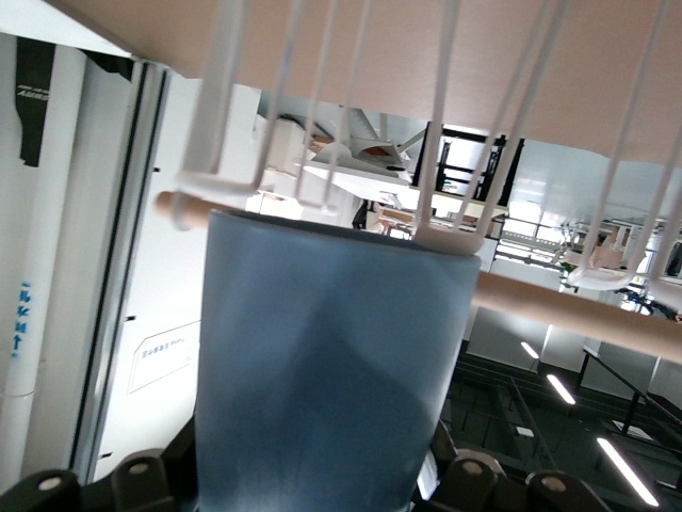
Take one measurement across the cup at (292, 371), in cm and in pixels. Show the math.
Real size ≈ 6.2 cm
Endpoints: (199, 357), (444, 396)
Apparent size = √((444 − 199)² + (396 − 357)²) = 248 px
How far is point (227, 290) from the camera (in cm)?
9.2
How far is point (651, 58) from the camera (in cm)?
26.0
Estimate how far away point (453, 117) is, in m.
0.51
